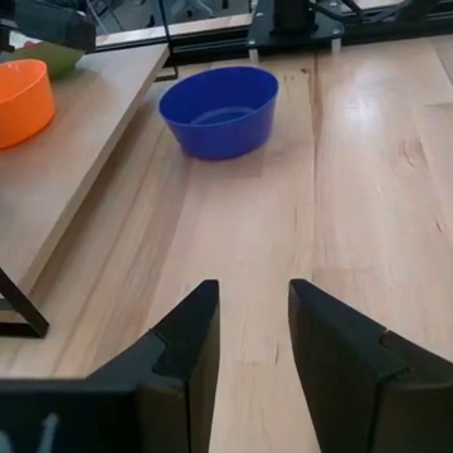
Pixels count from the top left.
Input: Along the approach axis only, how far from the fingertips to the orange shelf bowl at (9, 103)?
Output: 29.9 cm
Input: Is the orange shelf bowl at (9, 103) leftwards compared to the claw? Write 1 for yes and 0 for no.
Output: 1
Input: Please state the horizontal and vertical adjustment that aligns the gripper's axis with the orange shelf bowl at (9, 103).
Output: left 20.8 cm, up 3.9 cm
